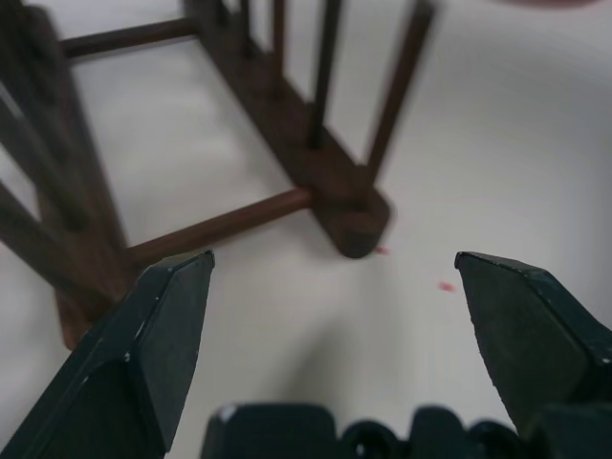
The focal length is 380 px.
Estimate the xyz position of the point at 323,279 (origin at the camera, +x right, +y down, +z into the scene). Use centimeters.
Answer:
(0.7, 1.9, 14.8)

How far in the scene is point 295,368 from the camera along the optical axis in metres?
0.13

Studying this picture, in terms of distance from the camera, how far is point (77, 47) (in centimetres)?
20.5

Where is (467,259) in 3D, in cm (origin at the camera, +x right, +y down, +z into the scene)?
(4.4, 0.8, 10.3)

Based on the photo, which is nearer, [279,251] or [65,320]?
[65,320]

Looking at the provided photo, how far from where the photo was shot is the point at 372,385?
126 millimetres

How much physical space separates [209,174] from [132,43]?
10.9 cm

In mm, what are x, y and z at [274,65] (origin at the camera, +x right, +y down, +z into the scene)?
(-14, -79, 178)

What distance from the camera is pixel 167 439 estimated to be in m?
0.07

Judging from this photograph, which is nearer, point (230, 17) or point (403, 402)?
point (403, 402)

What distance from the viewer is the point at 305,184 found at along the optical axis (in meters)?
0.16

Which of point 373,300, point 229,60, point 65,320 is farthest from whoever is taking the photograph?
point 229,60

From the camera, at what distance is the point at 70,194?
12.2 cm

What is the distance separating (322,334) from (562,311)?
0.08 metres

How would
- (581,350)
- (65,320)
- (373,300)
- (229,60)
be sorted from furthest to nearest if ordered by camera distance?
(229,60)
(373,300)
(65,320)
(581,350)

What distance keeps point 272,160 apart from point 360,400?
4.46 inches

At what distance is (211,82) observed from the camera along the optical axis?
0.690 feet

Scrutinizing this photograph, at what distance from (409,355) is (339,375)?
0.085 ft

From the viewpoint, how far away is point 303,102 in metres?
0.18

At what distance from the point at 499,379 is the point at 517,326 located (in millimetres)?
15

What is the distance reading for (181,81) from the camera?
20.9cm

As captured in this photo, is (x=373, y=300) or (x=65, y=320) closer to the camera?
(x=65, y=320)

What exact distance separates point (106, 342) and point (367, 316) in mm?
98
